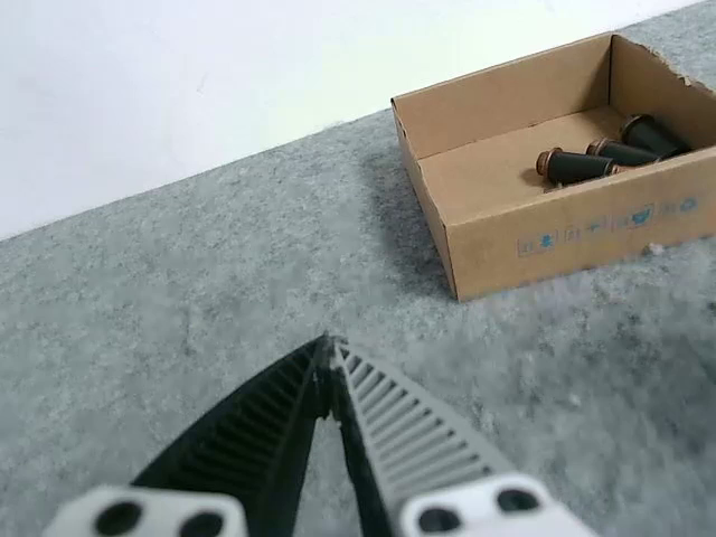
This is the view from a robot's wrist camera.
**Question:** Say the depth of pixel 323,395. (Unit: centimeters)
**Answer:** Approximately 12.2 cm

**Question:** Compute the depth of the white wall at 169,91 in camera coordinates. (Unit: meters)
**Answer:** Approximately 0.403 m

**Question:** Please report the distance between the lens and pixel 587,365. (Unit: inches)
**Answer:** Approximately 8.4 in

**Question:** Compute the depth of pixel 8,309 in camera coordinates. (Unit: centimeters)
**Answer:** Approximately 36.5 cm

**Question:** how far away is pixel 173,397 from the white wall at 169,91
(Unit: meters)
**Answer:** Approximately 0.257 m

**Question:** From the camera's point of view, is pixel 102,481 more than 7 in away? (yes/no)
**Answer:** Yes

